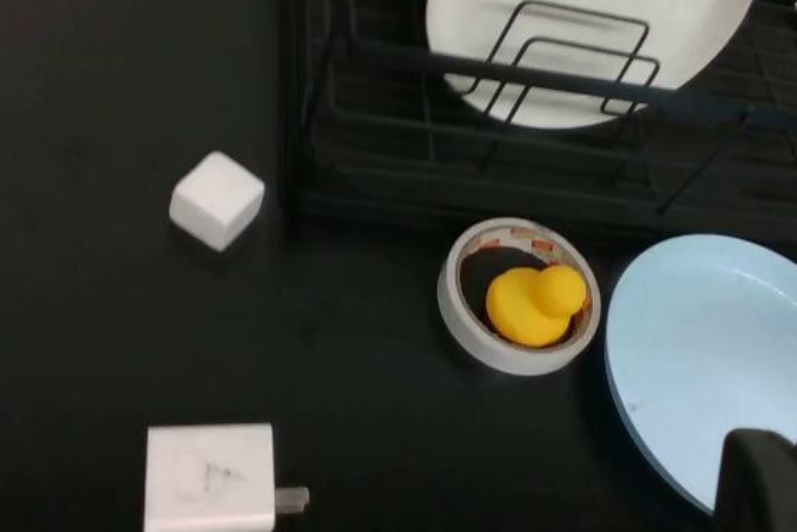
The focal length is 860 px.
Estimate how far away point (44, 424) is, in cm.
40.3
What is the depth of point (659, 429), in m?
0.50
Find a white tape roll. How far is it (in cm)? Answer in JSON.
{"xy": [519, 233], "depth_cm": 53.8}
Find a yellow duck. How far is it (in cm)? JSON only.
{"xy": [532, 305], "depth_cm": 49.7}
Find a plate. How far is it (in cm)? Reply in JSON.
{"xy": [729, 339], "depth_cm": 55.5}
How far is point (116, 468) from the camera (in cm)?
40.2
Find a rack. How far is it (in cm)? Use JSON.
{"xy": [753, 153], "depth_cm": 66.1}
